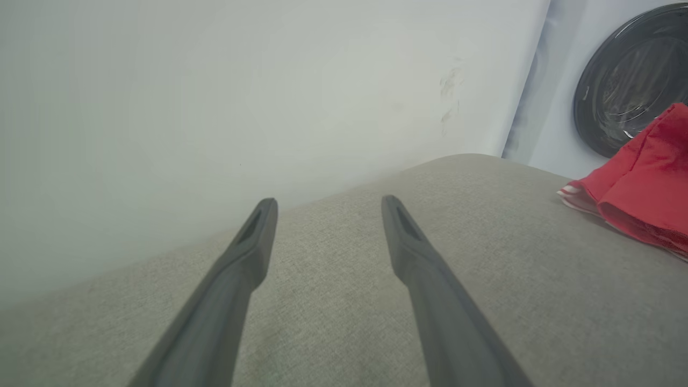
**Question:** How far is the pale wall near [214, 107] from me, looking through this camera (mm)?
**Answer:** 360 millimetres

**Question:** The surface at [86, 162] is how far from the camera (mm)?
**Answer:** 296 millimetres

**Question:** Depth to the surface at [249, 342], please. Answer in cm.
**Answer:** 16.1 centimetres

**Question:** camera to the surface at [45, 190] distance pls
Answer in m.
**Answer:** 0.282 metres

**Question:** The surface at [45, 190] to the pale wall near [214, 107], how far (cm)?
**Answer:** 21.1 centimetres

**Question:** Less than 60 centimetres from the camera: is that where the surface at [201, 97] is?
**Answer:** yes

